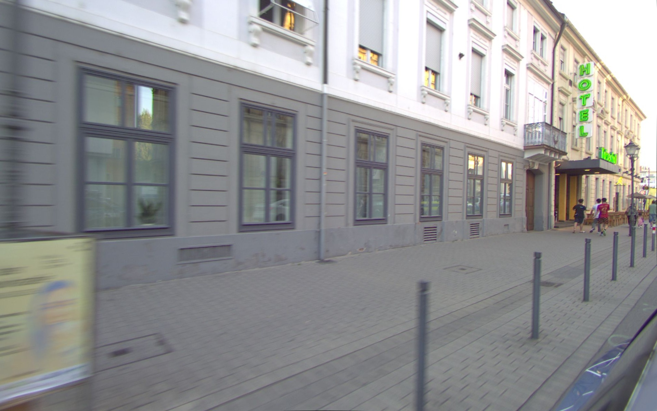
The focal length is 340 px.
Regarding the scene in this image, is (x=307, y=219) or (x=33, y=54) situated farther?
(x=307, y=219)

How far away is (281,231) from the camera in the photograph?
23.9ft

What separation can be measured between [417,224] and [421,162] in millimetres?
2984

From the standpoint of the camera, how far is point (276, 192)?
313 inches

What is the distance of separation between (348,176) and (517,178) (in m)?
11.0

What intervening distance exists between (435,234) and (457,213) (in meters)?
1.50

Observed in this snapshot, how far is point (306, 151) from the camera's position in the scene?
7702mm

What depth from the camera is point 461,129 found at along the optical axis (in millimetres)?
12202

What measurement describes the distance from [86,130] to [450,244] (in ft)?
32.4

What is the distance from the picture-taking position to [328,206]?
8.22 meters

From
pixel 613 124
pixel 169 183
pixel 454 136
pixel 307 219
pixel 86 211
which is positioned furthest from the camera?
pixel 613 124

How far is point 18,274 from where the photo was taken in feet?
14.9

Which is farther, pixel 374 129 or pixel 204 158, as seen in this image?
pixel 374 129

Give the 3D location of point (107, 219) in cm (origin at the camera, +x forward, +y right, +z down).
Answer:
(575, -366, 29)

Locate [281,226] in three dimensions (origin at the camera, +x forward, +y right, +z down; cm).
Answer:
(729, -91, 52)

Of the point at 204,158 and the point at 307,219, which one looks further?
the point at 307,219

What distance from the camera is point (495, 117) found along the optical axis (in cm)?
1413

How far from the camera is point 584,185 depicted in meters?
22.9

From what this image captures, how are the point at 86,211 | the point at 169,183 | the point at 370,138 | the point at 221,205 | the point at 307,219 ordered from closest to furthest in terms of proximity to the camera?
the point at 86,211 < the point at 169,183 < the point at 221,205 < the point at 307,219 < the point at 370,138

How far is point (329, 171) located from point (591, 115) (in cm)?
2051

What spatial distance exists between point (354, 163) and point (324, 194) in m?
1.39

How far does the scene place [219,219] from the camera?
251 inches

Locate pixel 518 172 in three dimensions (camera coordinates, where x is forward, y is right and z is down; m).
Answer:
(15.92, 9.13, -1.34)
